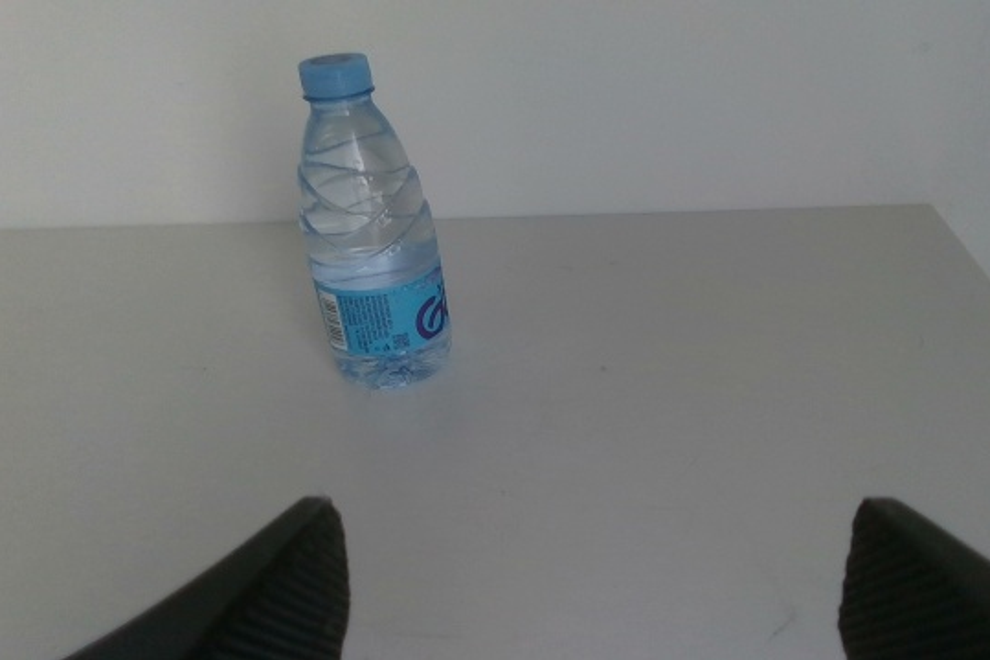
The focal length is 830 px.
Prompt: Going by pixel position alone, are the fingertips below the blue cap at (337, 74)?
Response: yes

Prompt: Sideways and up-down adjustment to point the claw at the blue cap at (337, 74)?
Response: 4.0 in left, 2.1 in up

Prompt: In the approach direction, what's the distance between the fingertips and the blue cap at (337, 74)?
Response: 10.9 in

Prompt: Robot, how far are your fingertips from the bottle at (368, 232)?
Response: 11.5 in

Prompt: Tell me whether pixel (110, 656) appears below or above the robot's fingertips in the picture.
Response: below

